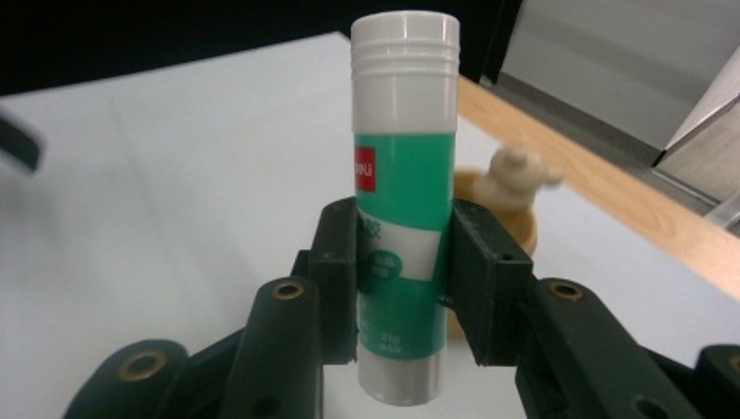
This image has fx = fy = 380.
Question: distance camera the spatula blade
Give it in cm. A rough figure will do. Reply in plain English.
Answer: I'd need a view that shows the spatula blade, and this one doesn't.

Question: Find the distance between the spot at (x=72, y=107) and the camera. Give it in cm. A rough figure will do. Reply in plain English.
Answer: In camera coordinates, the spot at (x=72, y=107) has a depth of 38 centimetres.

Question: Locate a glue stick and estimate the distance from the camera (cm).
Answer: (x=405, y=175), 8 centimetres

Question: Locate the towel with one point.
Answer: I'd need a view that shows the towel, and this one doesn't.

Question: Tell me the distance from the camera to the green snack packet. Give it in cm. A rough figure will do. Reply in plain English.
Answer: I'd need a view that shows the green snack packet, and this one doesn't.

